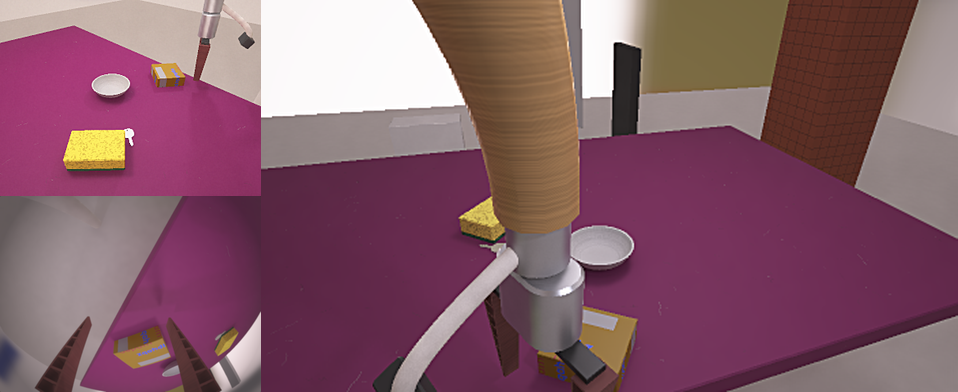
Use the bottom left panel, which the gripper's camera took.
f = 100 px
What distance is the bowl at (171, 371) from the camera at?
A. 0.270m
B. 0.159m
A
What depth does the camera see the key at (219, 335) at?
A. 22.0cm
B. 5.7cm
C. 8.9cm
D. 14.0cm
A
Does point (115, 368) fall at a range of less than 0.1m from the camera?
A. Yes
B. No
B
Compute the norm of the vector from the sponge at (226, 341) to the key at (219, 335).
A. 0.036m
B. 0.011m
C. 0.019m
A
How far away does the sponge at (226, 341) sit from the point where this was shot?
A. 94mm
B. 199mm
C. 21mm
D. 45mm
B
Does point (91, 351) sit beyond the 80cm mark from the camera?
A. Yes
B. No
A
